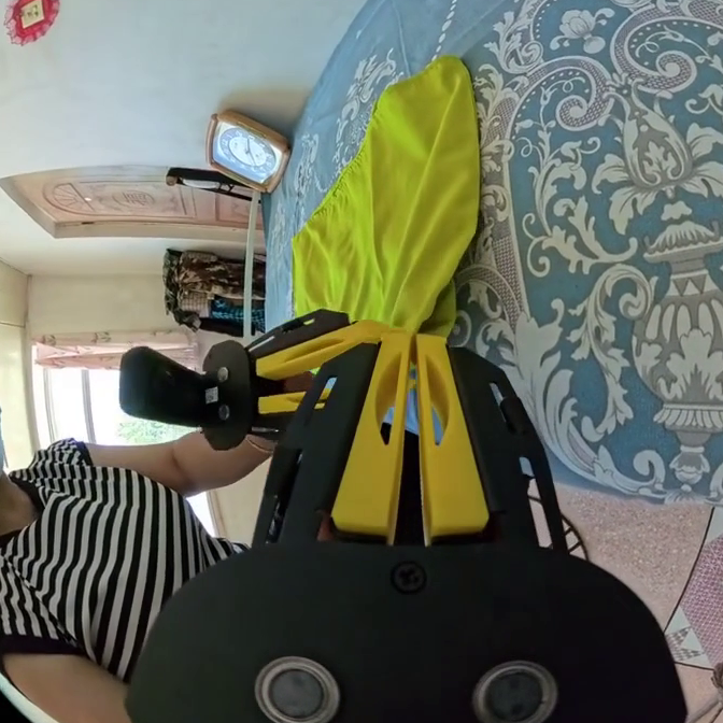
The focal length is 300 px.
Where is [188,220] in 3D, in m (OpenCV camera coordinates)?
(-1.240, -0.951, 1.809)

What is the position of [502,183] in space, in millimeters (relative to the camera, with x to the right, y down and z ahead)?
(101, -131, 181)

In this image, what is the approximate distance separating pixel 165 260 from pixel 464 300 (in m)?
2.636

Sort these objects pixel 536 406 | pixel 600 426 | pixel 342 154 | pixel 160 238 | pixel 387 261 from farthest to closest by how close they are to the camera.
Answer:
pixel 160 238, pixel 342 154, pixel 387 261, pixel 536 406, pixel 600 426

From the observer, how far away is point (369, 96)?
38.6 cm

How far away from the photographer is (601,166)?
11.1cm

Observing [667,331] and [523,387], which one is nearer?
[667,331]

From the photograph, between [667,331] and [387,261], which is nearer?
[667,331]

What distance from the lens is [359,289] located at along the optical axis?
0.375 m

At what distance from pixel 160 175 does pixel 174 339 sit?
6.035 ft

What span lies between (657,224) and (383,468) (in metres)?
0.167

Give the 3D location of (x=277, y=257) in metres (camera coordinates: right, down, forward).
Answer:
(-0.309, -0.363, 1.025)

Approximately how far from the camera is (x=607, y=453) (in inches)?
4.86

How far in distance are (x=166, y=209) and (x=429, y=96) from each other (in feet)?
6.724

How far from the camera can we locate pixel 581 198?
0.418 feet

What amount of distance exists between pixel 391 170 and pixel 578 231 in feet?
0.716

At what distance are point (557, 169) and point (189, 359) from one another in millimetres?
3206

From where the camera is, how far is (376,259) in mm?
306

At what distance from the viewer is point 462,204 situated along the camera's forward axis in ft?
0.669

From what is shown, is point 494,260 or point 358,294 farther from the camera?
point 358,294

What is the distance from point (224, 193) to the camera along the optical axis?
133.5 centimetres

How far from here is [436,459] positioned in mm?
72

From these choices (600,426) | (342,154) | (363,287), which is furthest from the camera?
(342,154)
